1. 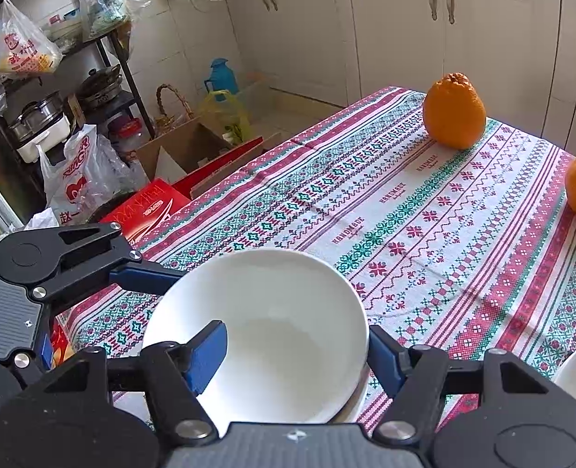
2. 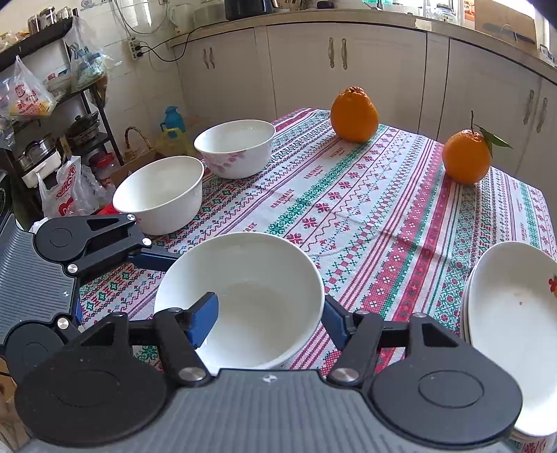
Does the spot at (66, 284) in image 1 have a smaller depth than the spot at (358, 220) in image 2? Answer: Yes
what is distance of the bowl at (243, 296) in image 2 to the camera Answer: 185 millimetres
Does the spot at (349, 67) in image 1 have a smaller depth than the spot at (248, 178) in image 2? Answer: No
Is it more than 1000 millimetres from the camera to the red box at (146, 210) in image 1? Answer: No
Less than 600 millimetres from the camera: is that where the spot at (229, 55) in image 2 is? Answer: No
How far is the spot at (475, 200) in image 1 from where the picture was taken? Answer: 321 millimetres
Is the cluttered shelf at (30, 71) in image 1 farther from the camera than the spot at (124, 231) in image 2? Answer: Yes
